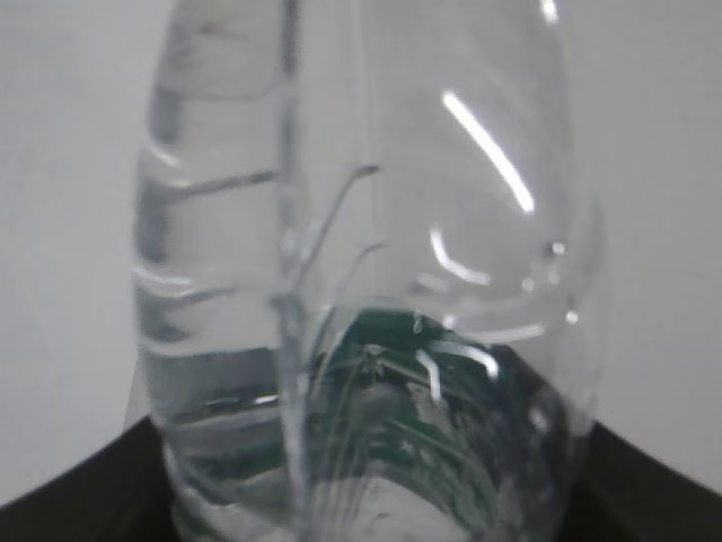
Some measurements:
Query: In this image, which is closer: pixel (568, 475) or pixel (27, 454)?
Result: pixel (568, 475)
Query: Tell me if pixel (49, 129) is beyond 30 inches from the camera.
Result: no
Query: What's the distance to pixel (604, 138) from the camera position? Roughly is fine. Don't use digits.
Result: thirteen inches
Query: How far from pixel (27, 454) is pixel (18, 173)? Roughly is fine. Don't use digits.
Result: seven inches
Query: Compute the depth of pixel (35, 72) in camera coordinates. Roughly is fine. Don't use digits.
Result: thirteen inches
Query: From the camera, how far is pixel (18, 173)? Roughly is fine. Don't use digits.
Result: thirteen inches
